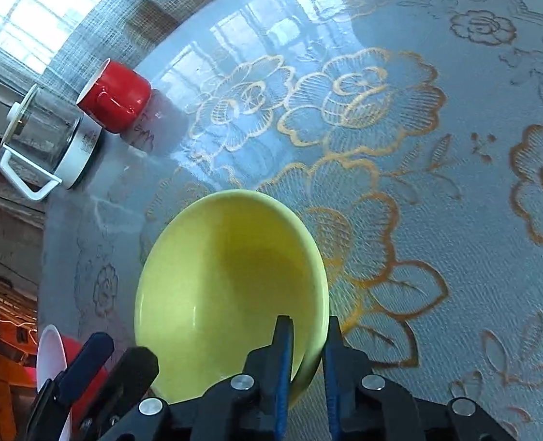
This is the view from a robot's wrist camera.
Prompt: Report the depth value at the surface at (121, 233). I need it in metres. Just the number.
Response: 0.277

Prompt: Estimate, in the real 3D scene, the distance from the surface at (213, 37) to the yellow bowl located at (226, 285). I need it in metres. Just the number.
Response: 0.355

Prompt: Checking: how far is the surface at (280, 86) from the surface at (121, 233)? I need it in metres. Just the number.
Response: 0.207

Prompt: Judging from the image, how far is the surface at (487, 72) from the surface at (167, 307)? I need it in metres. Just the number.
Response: 0.249

